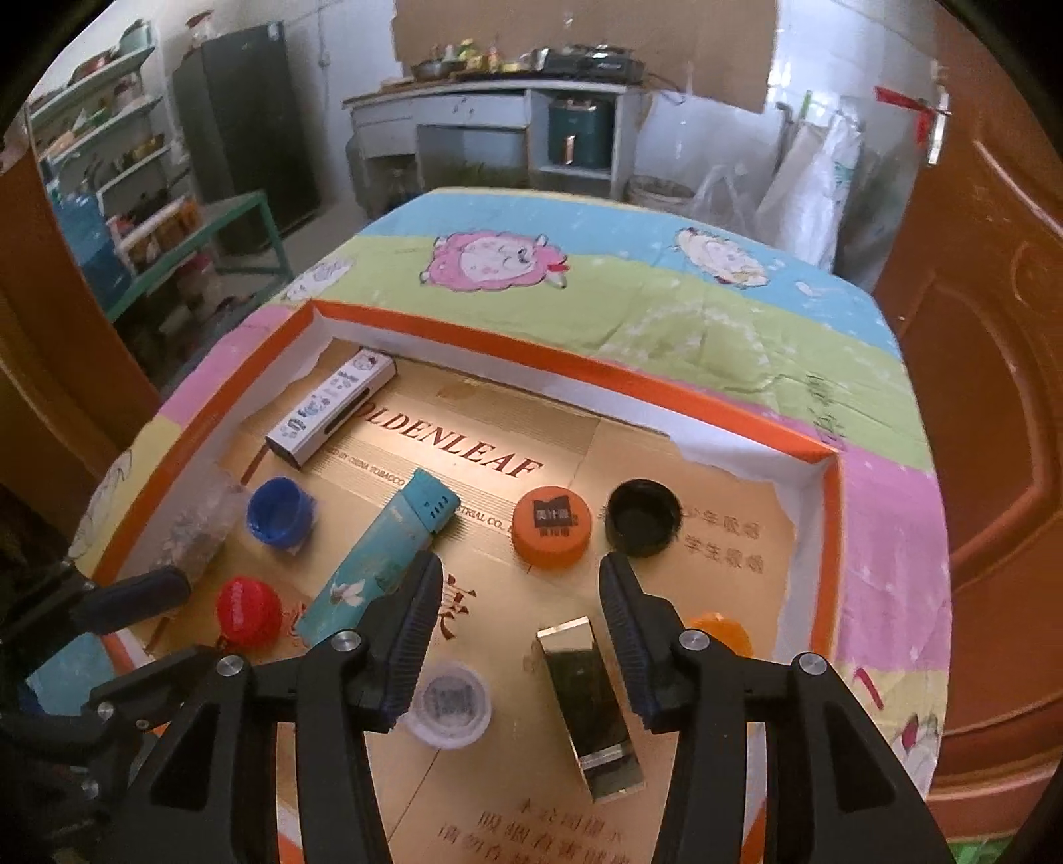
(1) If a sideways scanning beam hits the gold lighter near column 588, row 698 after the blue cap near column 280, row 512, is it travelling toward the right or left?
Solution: right
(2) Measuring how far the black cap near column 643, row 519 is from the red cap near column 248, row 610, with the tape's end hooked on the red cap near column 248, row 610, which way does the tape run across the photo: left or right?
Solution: right
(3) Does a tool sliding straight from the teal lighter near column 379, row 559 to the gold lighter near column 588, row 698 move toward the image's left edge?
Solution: no
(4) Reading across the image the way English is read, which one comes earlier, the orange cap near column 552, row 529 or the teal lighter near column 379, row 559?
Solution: the teal lighter
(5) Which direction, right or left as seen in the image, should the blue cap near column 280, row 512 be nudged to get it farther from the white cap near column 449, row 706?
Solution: left
